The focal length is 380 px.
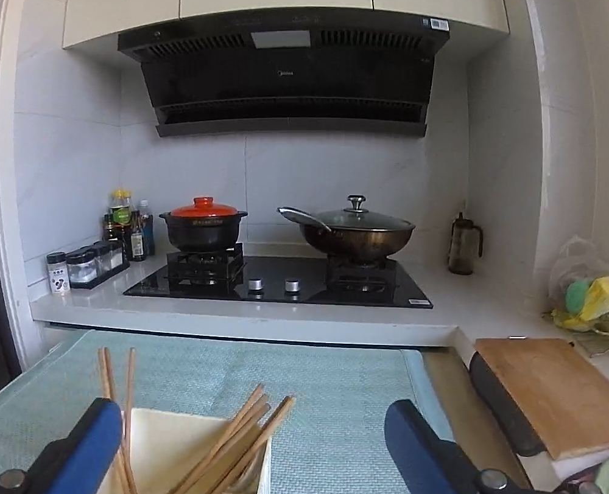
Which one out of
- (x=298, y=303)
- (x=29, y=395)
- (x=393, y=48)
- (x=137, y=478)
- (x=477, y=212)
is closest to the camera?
(x=137, y=478)

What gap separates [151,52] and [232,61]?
9.41 inches

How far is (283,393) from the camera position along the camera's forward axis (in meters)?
0.585

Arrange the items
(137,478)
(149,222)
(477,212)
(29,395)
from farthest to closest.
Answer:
(149,222) → (477,212) → (29,395) → (137,478)

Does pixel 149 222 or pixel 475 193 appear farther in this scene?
pixel 149 222

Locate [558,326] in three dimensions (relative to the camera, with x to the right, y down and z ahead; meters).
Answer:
(0.604, 0.158, 0.716)

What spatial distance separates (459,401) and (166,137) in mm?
1228

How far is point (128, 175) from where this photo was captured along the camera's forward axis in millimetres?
1279

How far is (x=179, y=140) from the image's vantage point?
1.262 m

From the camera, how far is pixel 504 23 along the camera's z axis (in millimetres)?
786

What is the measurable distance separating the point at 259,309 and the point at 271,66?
0.720 metres

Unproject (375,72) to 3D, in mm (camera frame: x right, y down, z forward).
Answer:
(224, -524, 1024)

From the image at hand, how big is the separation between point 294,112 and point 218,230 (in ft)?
1.520

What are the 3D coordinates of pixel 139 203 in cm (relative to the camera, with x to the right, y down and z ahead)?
(-58.8, -17.0, 125.3)

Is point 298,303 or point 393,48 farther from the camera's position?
point 393,48

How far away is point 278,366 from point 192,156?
888mm

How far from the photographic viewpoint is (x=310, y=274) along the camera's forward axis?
3.474ft

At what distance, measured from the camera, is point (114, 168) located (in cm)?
122.4

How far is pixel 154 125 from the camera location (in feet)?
4.108

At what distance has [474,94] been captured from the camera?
111.7 cm

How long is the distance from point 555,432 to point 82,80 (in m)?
1.417

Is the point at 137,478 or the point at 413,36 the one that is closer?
the point at 137,478

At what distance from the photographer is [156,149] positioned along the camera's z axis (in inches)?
49.82
